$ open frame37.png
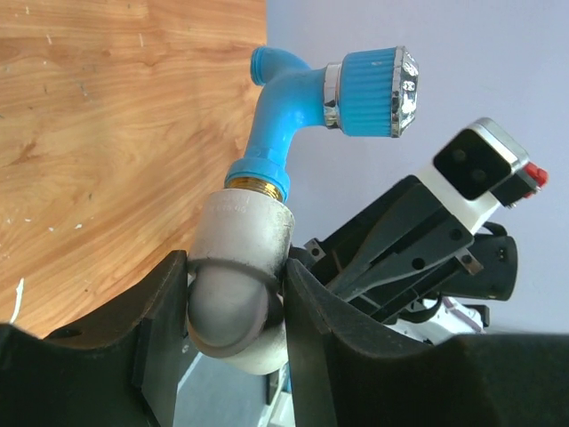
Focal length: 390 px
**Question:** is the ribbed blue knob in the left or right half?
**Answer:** Right

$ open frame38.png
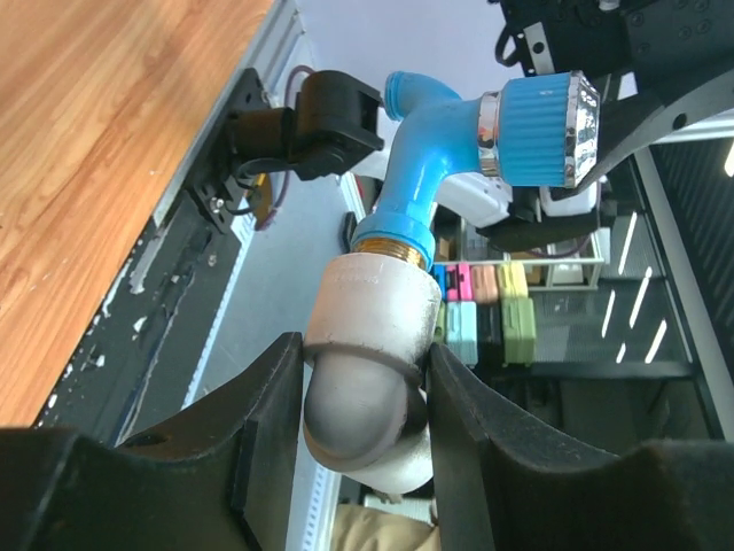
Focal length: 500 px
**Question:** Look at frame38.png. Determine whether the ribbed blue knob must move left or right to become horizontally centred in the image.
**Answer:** Left

